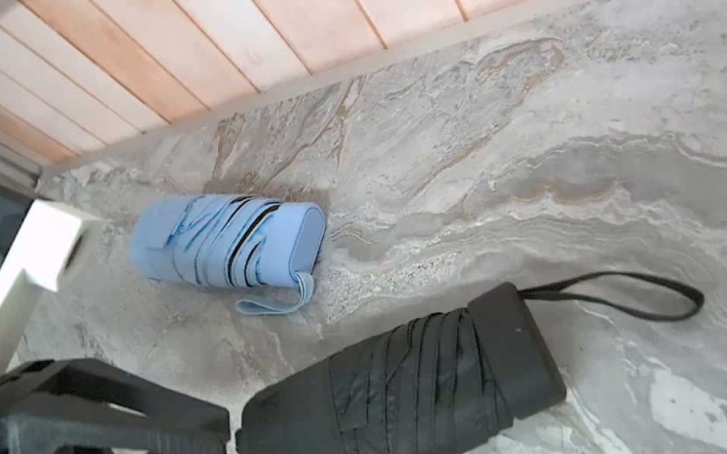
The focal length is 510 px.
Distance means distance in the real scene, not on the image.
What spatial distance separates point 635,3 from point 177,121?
0.43 m

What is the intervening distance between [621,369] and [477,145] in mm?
144

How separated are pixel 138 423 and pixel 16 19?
18.14 inches

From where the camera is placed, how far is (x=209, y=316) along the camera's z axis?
381 mm

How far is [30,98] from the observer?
1.930 ft

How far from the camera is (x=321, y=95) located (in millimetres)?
414

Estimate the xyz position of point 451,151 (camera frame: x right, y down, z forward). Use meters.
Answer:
(0.054, -0.044, 0.319)

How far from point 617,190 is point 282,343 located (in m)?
0.21

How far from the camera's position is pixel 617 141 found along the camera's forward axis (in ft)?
0.86

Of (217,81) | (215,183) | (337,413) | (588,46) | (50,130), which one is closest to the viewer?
(337,413)

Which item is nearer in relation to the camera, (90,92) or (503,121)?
(503,121)

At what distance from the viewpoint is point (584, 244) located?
0.25m

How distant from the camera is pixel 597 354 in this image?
0.741 feet

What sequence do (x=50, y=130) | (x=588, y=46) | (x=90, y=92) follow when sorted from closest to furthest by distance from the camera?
(x=588, y=46) → (x=90, y=92) → (x=50, y=130)

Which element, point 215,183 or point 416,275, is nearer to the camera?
point 416,275

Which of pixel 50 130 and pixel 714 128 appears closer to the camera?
pixel 714 128

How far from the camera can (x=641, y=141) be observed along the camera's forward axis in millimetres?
255

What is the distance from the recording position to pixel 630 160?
253mm

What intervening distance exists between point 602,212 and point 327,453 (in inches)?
6.66

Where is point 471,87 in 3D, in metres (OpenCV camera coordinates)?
(0.069, -0.084, 0.329)

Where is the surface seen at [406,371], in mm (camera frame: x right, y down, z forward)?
(19, 61, 230)

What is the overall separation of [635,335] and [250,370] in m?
0.23

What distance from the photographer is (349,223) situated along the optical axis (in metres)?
0.34
